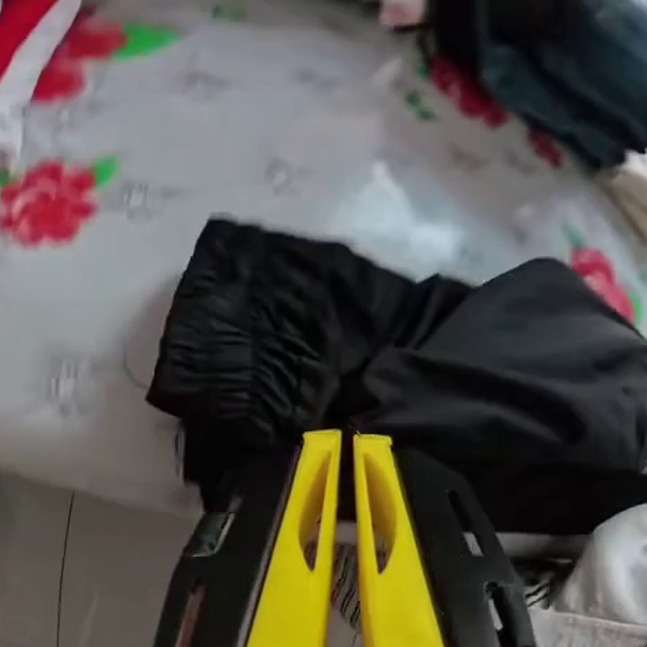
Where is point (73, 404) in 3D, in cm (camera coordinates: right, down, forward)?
(-16.0, 4.2, 21.8)

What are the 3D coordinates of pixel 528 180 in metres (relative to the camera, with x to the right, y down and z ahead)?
(0.286, -0.224, 0.515)

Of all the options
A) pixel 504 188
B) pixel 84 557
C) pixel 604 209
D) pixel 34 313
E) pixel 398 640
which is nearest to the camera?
pixel 398 640

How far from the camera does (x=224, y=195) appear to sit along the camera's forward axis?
0.313m

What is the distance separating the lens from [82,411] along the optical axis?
0.219m

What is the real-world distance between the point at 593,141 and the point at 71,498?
1.392m

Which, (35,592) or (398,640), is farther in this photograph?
(35,592)

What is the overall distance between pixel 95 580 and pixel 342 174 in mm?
1076

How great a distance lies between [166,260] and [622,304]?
0.663 meters

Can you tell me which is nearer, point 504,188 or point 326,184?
point 326,184

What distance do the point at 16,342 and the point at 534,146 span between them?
0.705 m

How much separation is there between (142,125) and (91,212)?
3.79 inches

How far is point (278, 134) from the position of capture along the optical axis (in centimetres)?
35.6

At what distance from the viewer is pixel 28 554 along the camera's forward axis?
0.729 m

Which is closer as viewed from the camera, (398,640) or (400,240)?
(398,640)

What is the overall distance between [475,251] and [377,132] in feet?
0.546

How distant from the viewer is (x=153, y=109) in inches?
12.41

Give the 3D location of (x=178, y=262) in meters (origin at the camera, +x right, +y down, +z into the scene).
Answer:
(-0.104, -0.048, 0.278)

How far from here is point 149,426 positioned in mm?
232

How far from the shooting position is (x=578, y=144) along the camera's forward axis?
1.956 ft

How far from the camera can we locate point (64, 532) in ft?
2.595

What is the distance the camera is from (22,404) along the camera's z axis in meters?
0.206

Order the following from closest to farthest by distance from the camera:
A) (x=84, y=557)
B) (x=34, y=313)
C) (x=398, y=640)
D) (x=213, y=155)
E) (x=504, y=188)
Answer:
1. (x=398, y=640)
2. (x=34, y=313)
3. (x=213, y=155)
4. (x=504, y=188)
5. (x=84, y=557)
